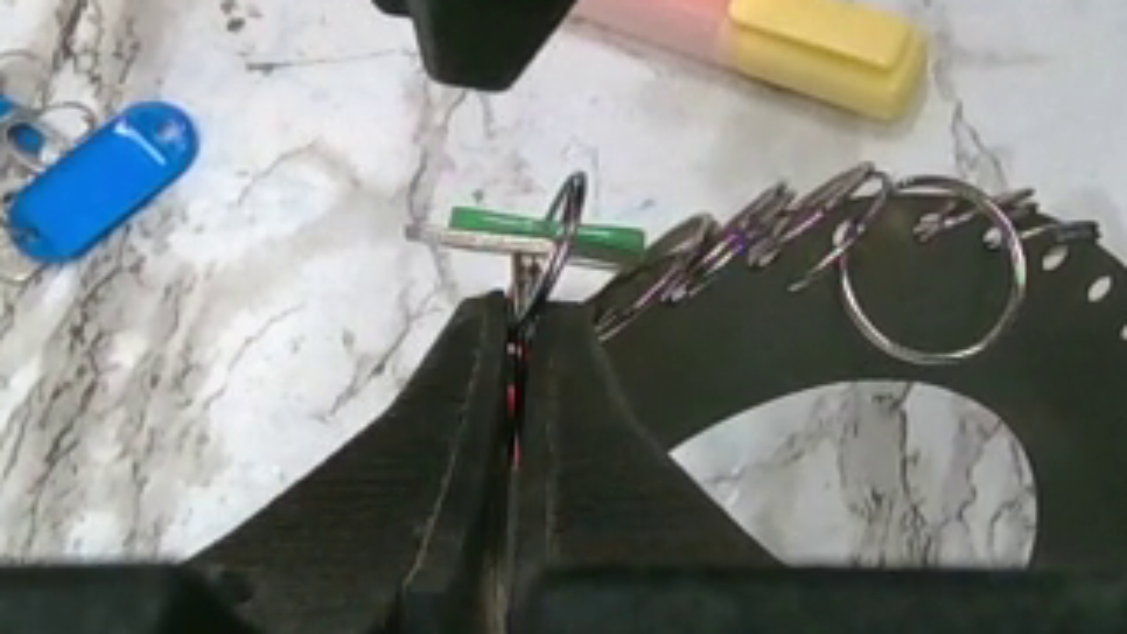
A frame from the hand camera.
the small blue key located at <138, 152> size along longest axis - 0.049m
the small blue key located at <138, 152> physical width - 0.022m
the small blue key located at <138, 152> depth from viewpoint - 0.322m
